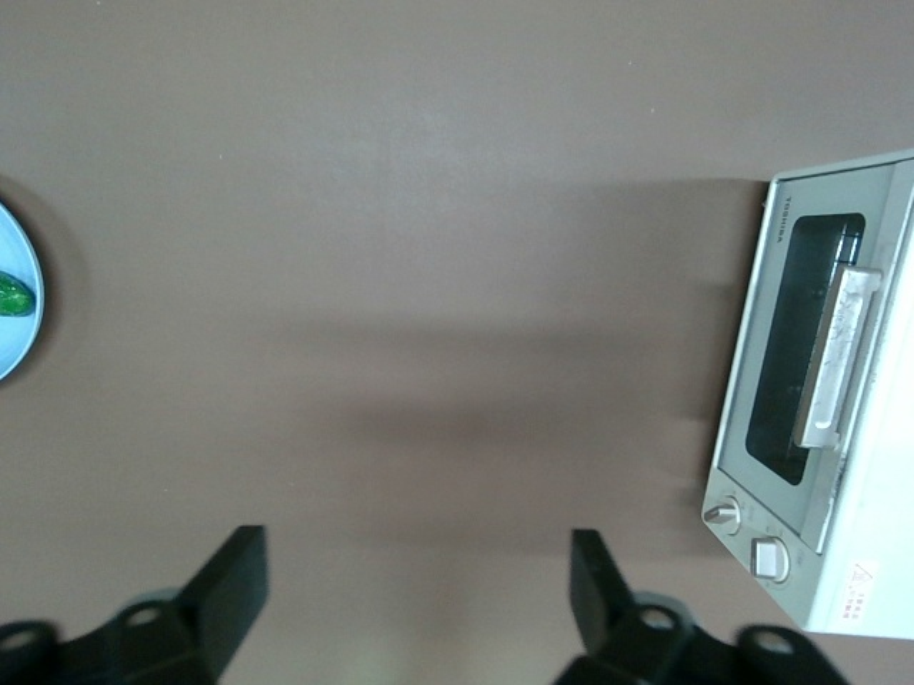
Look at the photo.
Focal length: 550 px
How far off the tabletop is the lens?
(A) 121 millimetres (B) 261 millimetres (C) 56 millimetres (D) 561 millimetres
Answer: D
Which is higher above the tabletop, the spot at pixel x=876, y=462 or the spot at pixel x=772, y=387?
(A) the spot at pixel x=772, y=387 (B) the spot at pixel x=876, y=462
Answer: B
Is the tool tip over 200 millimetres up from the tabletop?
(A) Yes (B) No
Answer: A
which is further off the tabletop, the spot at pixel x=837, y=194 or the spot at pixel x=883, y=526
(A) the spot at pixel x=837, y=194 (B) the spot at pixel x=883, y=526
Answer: B
